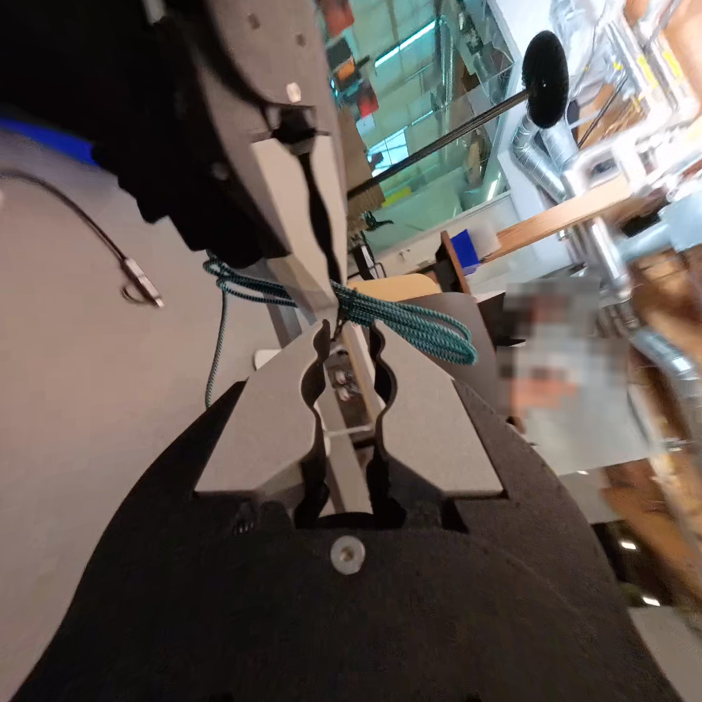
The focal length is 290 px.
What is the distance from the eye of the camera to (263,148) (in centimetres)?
10.9

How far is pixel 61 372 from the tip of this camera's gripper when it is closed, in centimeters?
26.0

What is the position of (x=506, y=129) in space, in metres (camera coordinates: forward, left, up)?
(3.274, -1.726, 2.465)

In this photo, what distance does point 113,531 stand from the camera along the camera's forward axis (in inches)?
2.19

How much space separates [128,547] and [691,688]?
26.174 ft

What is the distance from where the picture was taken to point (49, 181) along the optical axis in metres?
0.293

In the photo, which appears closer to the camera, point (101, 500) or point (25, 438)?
point (25, 438)

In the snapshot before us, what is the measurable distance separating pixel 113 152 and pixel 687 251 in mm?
4388

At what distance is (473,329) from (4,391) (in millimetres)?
687

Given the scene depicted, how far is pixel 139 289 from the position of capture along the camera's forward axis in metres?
0.341

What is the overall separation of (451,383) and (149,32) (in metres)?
0.143

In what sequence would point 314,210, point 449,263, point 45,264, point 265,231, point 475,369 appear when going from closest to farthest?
point 265,231 → point 314,210 → point 45,264 → point 475,369 → point 449,263

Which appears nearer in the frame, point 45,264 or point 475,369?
point 45,264

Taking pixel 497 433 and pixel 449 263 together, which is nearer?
pixel 497 433

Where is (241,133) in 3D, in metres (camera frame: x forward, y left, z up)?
(0.101, 0.038, 0.074)

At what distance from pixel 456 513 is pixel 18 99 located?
192mm

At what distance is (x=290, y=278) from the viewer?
5.39 inches

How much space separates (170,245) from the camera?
1.353 ft

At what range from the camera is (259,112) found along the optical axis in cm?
10.7

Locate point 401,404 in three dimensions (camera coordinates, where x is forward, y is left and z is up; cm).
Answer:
(8.5, -1.5, -1.5)

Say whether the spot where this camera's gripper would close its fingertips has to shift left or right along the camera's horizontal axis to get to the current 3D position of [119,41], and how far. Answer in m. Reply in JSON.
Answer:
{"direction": "left", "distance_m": 0.073}

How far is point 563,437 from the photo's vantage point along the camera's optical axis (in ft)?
13.576

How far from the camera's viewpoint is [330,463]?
60.5 centimetres

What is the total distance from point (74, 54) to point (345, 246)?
11.9 cm

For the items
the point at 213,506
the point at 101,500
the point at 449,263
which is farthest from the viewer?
the point at 449,263

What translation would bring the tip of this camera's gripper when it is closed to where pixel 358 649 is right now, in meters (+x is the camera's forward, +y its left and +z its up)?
(-0.113, -0.001, -0.055)

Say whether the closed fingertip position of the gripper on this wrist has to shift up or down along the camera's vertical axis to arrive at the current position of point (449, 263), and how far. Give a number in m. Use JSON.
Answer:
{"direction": "up", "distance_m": 0.490}
